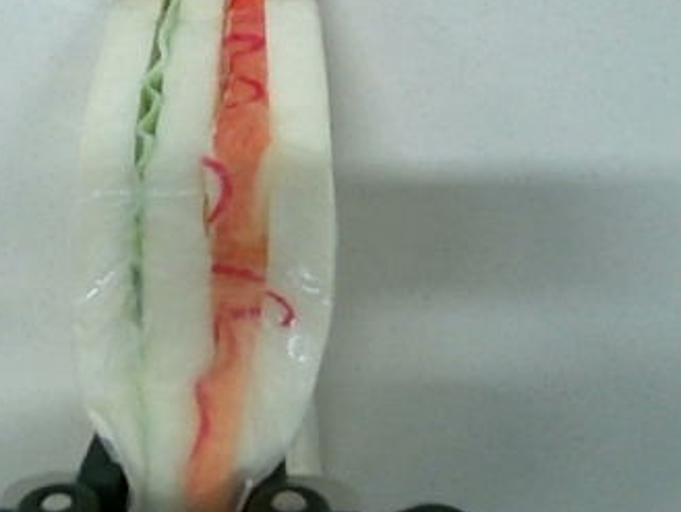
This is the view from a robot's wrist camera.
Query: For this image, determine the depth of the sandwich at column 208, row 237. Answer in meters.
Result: approx. 0.134 meters
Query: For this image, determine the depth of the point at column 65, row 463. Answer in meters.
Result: approx. 0.216 meters
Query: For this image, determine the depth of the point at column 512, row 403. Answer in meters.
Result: approx. 0.220 meters
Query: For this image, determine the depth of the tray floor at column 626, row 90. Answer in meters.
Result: approx. 0.202 meters
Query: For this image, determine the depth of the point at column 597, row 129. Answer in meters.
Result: approx. 0.203 meters
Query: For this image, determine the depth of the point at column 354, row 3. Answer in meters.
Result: approx. 0.191 meters
